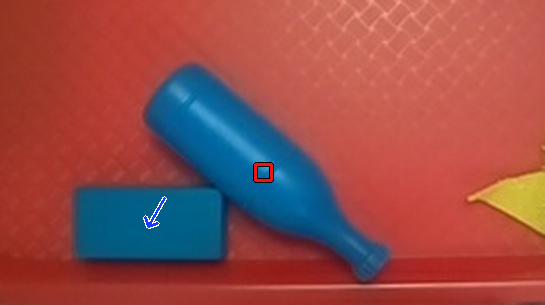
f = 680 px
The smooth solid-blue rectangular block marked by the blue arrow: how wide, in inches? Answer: 1.2 inches.
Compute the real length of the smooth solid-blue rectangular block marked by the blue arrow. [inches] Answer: 2.4 inches.
